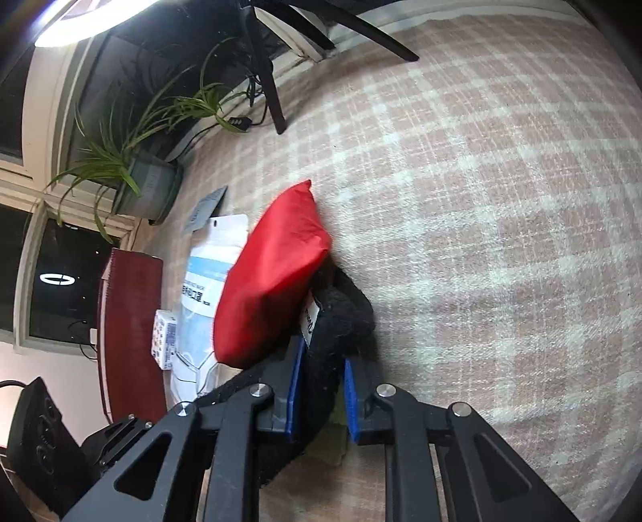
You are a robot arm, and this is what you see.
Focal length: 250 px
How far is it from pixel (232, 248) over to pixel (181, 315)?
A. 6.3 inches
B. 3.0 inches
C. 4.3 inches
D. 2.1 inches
C
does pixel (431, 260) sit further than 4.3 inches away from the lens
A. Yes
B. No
A
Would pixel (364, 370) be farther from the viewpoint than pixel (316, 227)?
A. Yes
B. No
B
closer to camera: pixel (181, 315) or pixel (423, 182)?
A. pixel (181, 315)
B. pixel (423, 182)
B
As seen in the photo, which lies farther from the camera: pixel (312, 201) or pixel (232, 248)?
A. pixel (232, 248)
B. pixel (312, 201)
A
